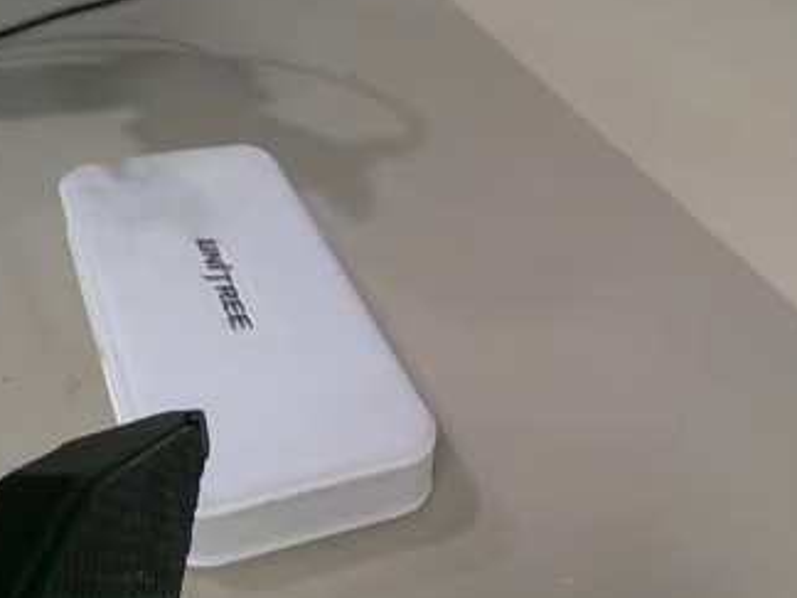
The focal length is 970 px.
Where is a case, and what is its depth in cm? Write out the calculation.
Pixel: (242, 345)
Opposite edges: (113, 407), (352, 285)
Size in pixels = sqrt((352 - 113)**2 + (407 - 285)**2) = 268 px
Actual size ~ 8.5 cm
Depth = focal length * actual size / size in pixels = 970 * 8.5 / 268 = 30.8 cm
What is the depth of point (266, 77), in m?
0.483
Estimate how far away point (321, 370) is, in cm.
28.5
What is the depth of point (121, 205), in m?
0.339
